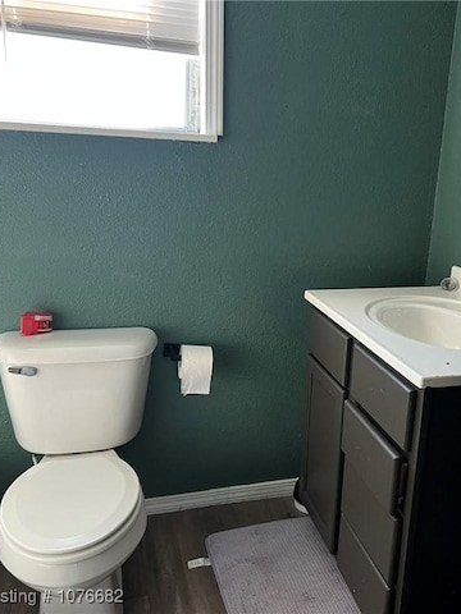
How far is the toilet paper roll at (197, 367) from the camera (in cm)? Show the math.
Edge pixels: (195, 344), (195, 395)
Real size ≈ 16.8 cm
Size in the image = 395 - 344 = 51 px
Focal length ≈ 560 px
Distance = focal length × real size / size in the image = 560 × 16.8 / 51 = 184.5 cm
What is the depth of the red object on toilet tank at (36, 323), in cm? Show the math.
Edge pixels: (19, 323), (53, 323)
Real size ≈ 10.2 cm
Size in the image = 53 - 19 = 34 px
Distance = focal length × real size / size in the image = 560 × 10.2 / 34 = 168.0 cm
